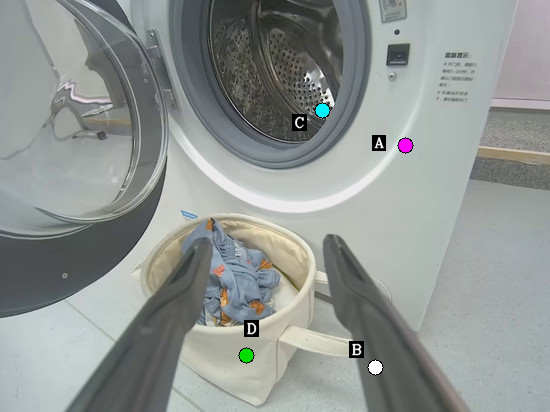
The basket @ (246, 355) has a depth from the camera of 384 millimeters.
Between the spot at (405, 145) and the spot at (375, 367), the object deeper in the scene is the spot at (405, 145).
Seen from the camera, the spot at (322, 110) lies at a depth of 779 millimeters.
